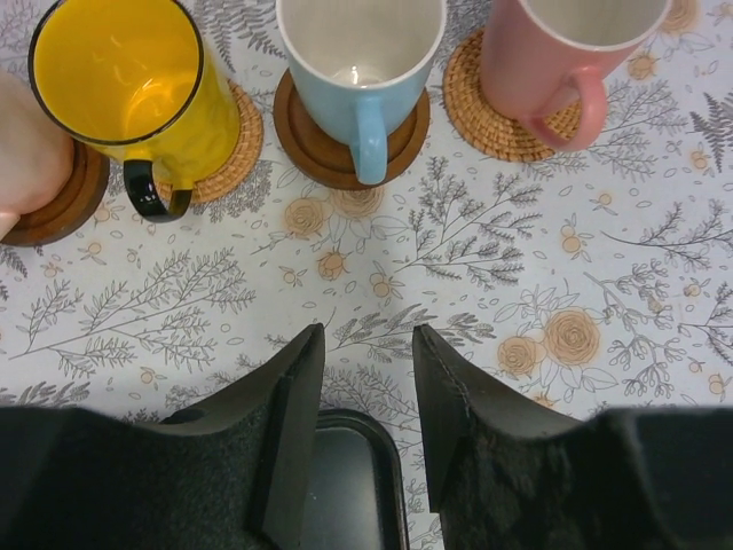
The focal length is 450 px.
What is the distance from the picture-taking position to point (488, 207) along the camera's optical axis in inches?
12.51

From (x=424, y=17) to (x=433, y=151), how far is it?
0.103 m

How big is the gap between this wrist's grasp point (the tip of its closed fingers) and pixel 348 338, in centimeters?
15.9

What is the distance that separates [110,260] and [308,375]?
259mm

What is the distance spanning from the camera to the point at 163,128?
0.731 feet

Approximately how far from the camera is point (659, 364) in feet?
1.017

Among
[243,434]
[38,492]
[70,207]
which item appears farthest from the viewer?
[70,207]

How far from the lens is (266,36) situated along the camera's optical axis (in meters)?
0.326

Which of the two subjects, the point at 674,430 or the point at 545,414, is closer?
the point at 674,430

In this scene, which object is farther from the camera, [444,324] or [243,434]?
[444,324]

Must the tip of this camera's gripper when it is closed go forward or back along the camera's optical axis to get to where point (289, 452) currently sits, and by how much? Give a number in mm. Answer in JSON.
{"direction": "back", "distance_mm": 64}

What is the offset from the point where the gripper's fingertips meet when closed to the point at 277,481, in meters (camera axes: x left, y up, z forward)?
(0.015, -0.016, -0.073)

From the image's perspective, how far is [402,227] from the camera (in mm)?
315

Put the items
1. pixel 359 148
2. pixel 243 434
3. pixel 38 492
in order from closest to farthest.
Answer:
pixel 38 492
pixel 243 434
pixel 359 148

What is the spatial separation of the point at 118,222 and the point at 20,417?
0.318m

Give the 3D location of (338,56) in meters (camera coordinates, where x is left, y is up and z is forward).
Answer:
(0.021, 0.146, 0.292)

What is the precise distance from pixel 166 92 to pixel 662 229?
0.361 metres

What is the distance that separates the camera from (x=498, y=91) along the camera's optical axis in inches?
11.40

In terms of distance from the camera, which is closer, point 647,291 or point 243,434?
point 243,434

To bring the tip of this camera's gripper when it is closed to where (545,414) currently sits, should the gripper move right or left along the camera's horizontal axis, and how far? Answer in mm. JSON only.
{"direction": "right", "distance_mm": 31}

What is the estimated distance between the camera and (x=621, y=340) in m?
0.311

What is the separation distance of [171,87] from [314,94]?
0.133 meters

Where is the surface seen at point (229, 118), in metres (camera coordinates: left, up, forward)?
(0.088, 0.101, 0.280)

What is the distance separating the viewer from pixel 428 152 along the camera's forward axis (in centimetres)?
32.0

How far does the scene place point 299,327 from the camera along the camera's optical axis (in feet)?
1.005

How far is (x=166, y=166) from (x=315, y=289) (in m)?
0.119

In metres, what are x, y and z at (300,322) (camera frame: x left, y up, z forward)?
(0.048, -0.029, 0.307)
